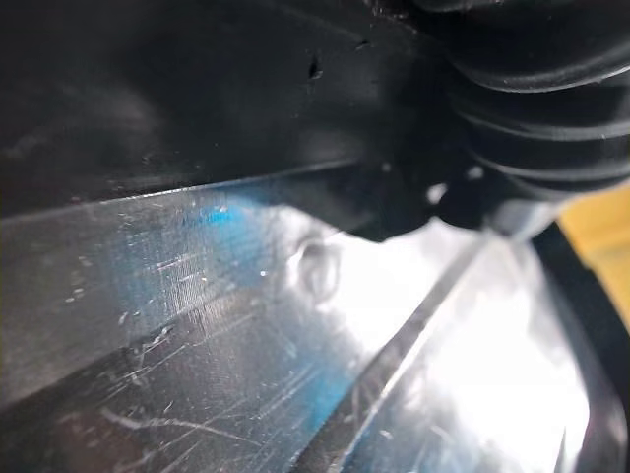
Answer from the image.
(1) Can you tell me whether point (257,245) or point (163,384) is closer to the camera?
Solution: point (163,384)
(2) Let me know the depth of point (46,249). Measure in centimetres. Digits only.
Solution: 5.7
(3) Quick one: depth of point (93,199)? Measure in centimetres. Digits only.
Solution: 6.3
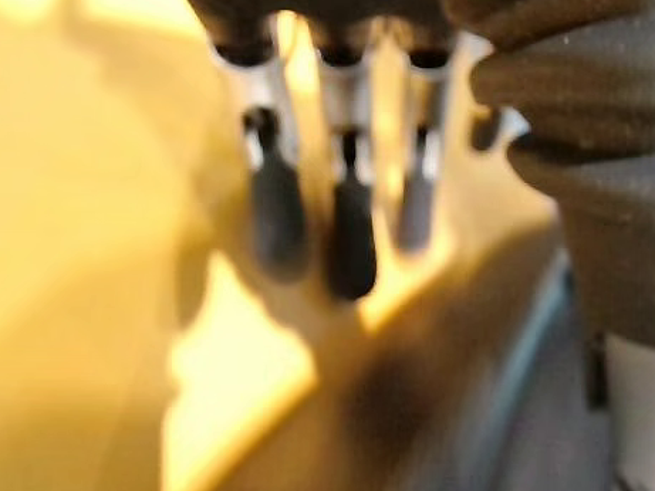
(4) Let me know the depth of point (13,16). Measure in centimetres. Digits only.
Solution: 15.0
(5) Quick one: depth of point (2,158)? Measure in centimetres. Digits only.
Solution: 14.0
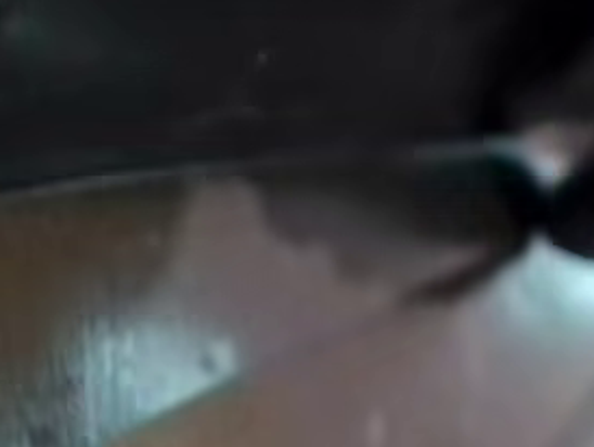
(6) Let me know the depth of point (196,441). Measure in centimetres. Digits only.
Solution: 7.2
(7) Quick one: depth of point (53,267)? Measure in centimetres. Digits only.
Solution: 6.7
